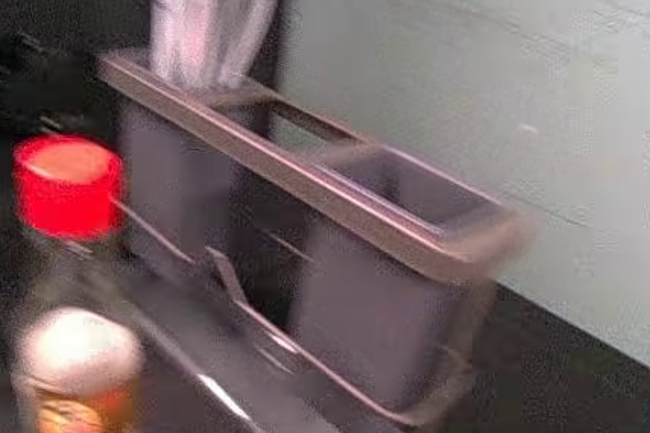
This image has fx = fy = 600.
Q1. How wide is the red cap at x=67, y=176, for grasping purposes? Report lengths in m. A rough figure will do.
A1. Around 0.03 m, I'd say.

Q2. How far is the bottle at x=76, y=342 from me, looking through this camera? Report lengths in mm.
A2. Its depth is about 218 mm.

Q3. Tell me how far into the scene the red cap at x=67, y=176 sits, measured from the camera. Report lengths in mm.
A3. Looks like 191 mm.

